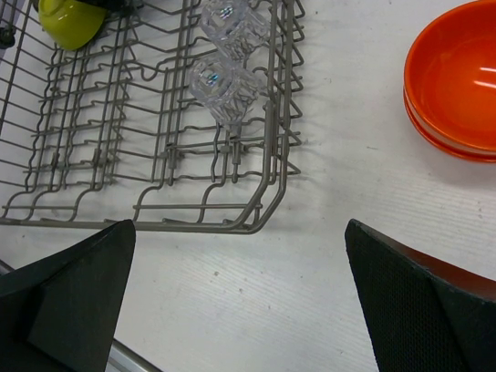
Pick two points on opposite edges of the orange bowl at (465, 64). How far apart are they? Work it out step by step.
Actual span ≈ 10.4 cm
Edge pixels: (464, 5), (464, 157)
Span in pixels = 157 - 5 = 152 px
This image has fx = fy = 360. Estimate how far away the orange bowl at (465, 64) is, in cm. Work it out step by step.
Depth = focal length · actual span / span in pixels = 360 · 10.4 / 152 = 24.6 cm
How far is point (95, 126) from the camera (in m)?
0.49
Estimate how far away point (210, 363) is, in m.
0.34
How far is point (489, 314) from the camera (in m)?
0.06
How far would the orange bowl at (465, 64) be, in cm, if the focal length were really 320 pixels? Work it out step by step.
Depth = focal length · actual span / span in pixels = 320 · 10.4 / 152 = 21.9 cm
